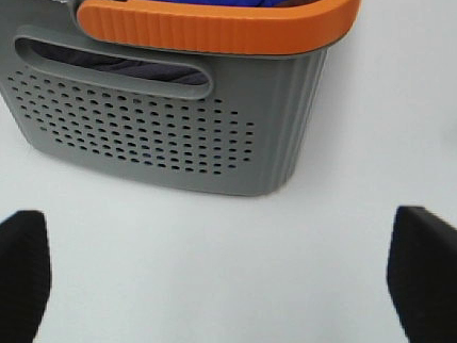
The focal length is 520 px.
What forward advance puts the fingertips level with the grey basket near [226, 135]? About 21.3 centimeters, forward only.
